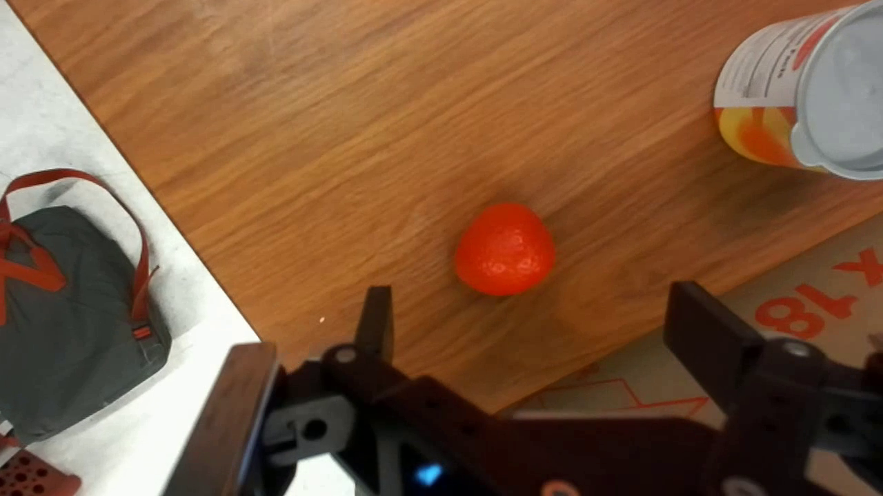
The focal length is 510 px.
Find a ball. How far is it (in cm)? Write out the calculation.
Position in the image: (506, 249)
Edges: (476, 290), (536, 215)
Size in pixels = √((536 − 476)² + (290 − 215)²) = 96 px
True size ≈ 4.5 cm
Depth = focal length × true size / size in pixels = 510 × 4.5 / 96 = 23.9 cm
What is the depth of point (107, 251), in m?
0.935
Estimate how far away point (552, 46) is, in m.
0.237
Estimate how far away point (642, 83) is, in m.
0.243
